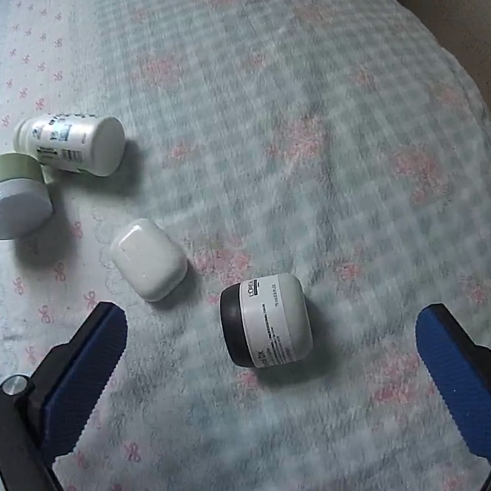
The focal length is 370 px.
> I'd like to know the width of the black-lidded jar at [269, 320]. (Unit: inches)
1.9 inches
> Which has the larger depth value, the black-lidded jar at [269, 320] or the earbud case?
the earbud case
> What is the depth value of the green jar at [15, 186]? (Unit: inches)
9.0 inches
